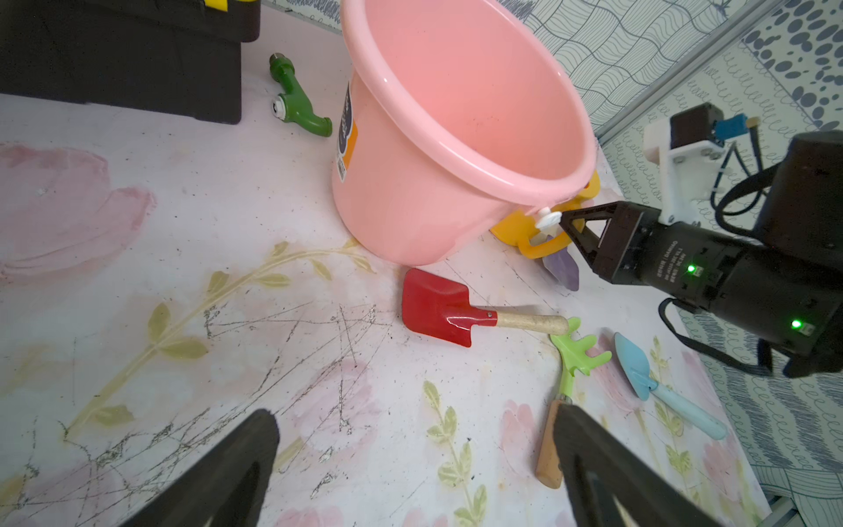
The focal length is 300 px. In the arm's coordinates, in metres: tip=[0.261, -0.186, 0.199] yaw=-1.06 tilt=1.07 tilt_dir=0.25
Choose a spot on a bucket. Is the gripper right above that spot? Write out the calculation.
Bucket: at (519, 150)
Spot straight below the gripper: (321, 438)
Gap right in the image ~ 0.140 m
Gap up in the image ~ 0.240 m
Image right, in the arm's axes = (cos(yaw), sin(yaw)) = (cos(-1.06), sin(-1.06)) = (0.489, -0.872)
Image up, in the arm's axes = (-sin(yaw), cos(yaw)) = (0.872, 0.489)
Move = gap right * image right + gap up * image up = 0.140 * (0.489, -0.872) + 0.240 * (0.872, 0.489) = (0.278, -0.005) m
Target = tip + move = (0.261, -0.186) + (0.278, -0.005) = (0.539, -0.191) m
Length of the move = sqrt(0.278**2 + (-0.005)**2) = 0.278 m
Lined up (within 0.02 m)? 0.278 >= 0.02, so no
